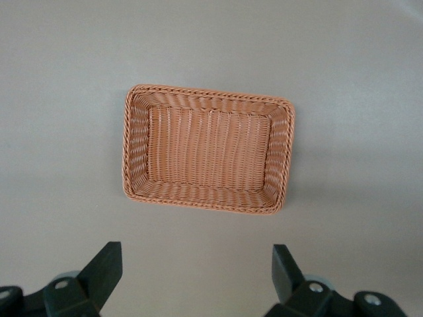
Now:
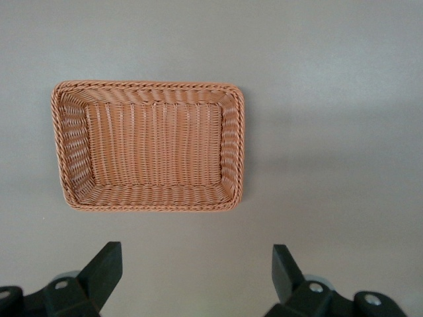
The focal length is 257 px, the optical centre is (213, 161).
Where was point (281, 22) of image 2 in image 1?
[332, 48]
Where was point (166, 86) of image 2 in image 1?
[227, 95]
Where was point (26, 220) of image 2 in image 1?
[81, 205]
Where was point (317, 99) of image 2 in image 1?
[360, 119]
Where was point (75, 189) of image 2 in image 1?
[132, 180]
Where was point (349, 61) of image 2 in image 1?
[393, 86]
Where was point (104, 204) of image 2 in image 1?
[156, 197]
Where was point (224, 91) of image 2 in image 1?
[277, 104]
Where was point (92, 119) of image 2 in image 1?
[153, 120]
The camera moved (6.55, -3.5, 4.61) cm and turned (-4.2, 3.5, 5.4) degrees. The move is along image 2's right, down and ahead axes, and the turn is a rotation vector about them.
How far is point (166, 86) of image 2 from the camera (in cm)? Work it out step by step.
In image 1: (227, 95)
Lens distortion: small
Without the rotation = (227, 95) rotated by (4.2, -3.5, -5.4) degrees = (204, 74)
Parallax in x = 204 - 166 = 38 px
Pixels from centre = 204 - 213 = -9 px
Depth = (focal length · move right - pixels from centre · move ahead) / parallax = (257 · 6.55 - (-9) · 4.61) / 38 = (1683.35 - (-41.49)) / 38 = 1724.84 / 38 = 45.4 cm
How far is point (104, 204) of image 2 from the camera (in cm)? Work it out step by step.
In image 1: (156, 197)
Lens distortion: small
Without the rotation = (156, 197) rotated by (4.2, -3.5, -5.4) degrees = (143, 184)
Parallax in x = 143 - 104 = 39 px
Pixels from centre = 143 - 213 = -70 px
Depth = (focal length · move right - pixels from centre · move ahead) / parallax = (257 · 6.55 - (-70) · 4.61) / 39 = (1683.35 - (-322.7)) / 39 = 2006.05 / 39 = 51.4 cm
